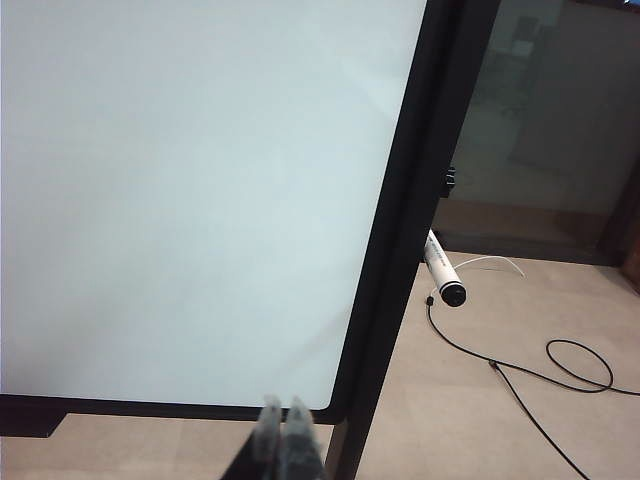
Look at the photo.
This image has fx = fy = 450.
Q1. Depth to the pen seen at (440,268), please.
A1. 11.6 inches

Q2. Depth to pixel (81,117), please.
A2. 10.7 inches

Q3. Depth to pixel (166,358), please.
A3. 14.1 inches

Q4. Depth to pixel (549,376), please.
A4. 61.4 inches

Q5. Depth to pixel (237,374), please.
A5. 14.5 inches

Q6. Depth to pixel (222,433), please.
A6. 43.5 inches

